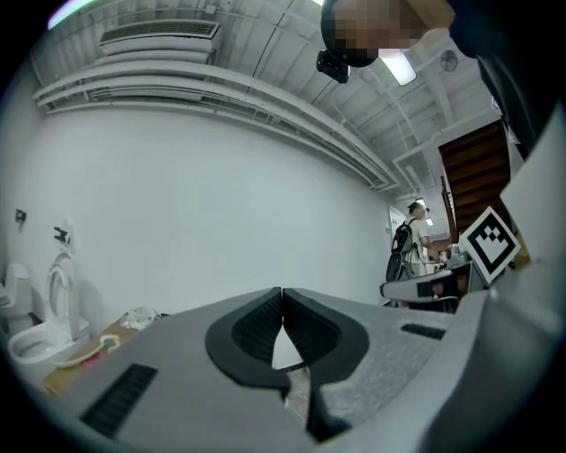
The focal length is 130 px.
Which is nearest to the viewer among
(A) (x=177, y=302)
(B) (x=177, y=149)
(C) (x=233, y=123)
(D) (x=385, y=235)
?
(A) (x=177, y=302)

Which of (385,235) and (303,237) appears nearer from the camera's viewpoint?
(303,237)

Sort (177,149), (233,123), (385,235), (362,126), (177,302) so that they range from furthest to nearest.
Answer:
(385,235) → (362,126) → (233,123) → (177,149) → (177,302)

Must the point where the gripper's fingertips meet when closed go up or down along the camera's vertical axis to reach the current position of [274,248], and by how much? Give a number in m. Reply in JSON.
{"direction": "down", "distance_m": 0.152}

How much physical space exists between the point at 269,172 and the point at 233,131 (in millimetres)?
595

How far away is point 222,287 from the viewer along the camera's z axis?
874 mm

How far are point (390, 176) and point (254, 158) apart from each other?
223.2 centimetres

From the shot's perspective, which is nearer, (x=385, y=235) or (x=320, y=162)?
(x=320, y=162)

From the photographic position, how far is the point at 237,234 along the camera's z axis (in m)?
1.01

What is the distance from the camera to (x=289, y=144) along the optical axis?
1.51 metres

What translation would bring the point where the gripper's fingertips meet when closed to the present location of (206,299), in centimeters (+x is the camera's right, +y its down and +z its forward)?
(-54.7, 48.2, 69.1)

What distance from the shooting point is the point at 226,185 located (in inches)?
41.41

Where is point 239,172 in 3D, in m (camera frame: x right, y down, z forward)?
(-0.389, -0.474, 1.127)

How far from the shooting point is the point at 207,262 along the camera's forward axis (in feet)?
2.85

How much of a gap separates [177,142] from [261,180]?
2.867 feet

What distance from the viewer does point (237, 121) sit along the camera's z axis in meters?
1.23

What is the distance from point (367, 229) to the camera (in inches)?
75.67

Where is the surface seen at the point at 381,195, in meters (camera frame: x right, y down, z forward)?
(2.245, -0.666, 2.572)

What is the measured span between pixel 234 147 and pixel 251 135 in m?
0.28

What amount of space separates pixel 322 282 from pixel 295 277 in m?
0.34

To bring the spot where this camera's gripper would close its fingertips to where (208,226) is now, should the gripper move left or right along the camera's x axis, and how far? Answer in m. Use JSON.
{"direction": "left", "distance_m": 0.562}

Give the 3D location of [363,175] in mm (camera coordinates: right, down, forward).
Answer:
(1345, -807, 1926)

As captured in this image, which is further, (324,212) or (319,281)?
(324,212)

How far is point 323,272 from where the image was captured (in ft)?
4.35

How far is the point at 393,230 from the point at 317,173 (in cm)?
233.8

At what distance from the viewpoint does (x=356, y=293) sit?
5.006ft

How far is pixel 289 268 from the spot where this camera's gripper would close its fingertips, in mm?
1106
